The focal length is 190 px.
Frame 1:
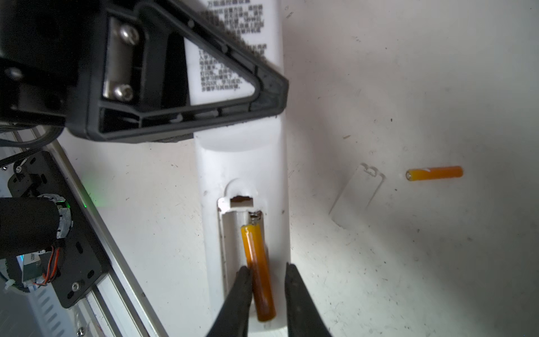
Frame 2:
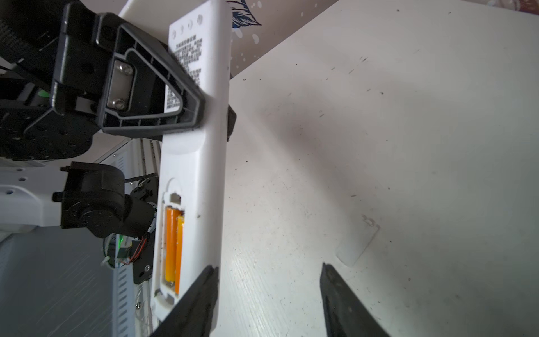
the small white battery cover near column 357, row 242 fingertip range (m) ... 0.197
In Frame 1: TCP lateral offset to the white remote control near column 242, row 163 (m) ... 0.012 to the left
